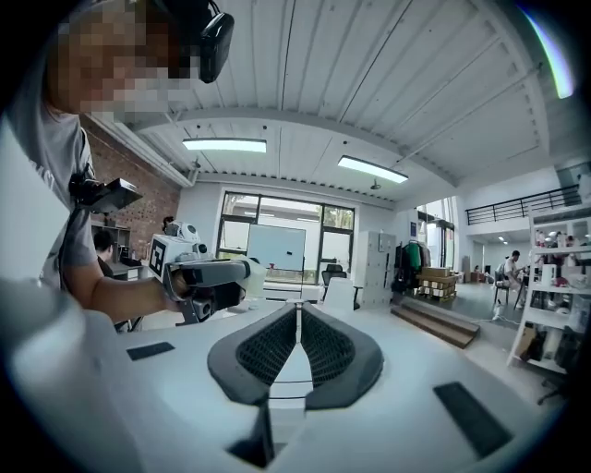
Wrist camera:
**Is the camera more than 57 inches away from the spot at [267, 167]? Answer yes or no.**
yes

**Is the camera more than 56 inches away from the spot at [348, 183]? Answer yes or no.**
yes

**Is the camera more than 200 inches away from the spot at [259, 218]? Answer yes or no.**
no

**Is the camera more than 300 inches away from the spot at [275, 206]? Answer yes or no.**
no

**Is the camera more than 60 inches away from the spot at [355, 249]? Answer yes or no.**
yes

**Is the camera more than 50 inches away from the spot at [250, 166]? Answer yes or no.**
yes

